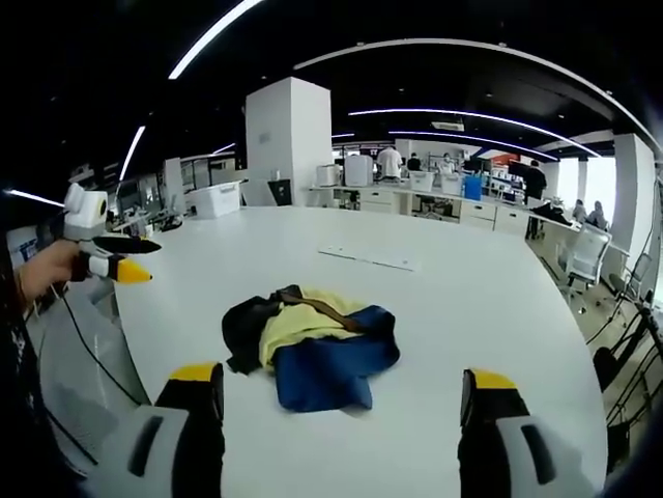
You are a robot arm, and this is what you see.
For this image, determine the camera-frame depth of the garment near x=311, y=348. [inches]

10.6 inches, roughly.

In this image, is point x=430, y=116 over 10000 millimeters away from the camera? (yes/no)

no

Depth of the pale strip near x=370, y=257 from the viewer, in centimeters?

Around 60.3 centimeters.

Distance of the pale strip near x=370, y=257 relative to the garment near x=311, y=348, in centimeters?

37.8 centimeters

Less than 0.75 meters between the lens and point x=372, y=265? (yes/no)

yes

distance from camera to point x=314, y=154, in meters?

Depth: 2.886 meters.

